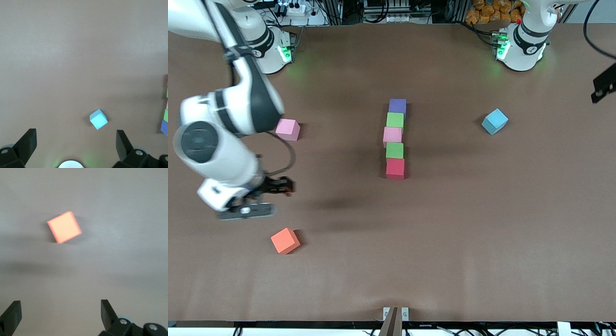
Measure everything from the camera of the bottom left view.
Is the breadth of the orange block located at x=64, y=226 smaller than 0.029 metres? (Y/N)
N
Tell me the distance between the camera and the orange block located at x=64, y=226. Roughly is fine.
0.33 metres or so.
